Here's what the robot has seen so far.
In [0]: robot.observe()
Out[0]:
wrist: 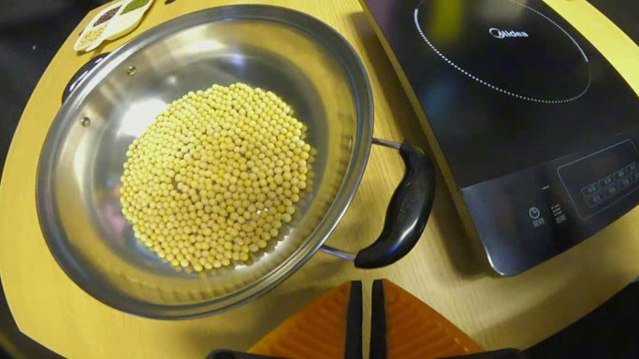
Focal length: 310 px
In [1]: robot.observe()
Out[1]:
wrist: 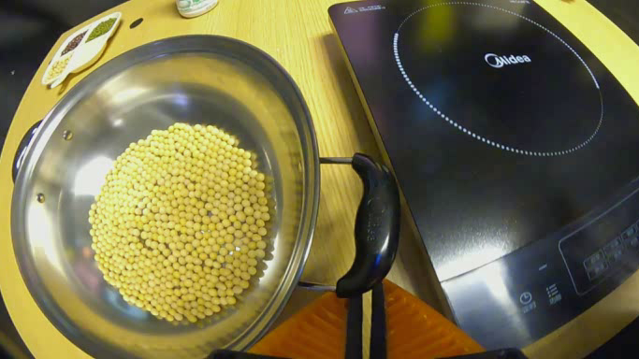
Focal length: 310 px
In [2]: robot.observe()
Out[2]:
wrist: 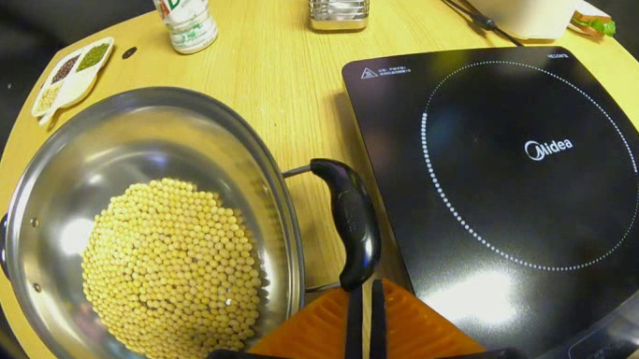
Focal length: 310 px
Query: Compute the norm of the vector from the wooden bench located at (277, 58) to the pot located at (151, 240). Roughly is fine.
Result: 257 mm
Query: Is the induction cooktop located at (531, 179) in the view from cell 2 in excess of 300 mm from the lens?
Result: no
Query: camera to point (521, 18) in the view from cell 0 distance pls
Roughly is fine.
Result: 236 mm, roughly.
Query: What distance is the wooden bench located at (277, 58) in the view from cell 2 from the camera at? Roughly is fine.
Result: I'd estimate 321 mm.
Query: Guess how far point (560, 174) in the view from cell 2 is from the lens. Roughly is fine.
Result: About 160 mm from the camera.
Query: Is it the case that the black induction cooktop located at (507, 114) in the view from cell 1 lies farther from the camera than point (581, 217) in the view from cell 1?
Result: yes
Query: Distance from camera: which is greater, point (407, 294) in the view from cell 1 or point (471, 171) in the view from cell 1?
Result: Point (471, 171) in the view from cell 1, I'd say.
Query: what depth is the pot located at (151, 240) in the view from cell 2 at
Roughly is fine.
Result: I'd estimate 213 mm.
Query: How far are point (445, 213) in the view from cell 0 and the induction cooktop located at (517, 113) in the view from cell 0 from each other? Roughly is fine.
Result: I get 105 mm.
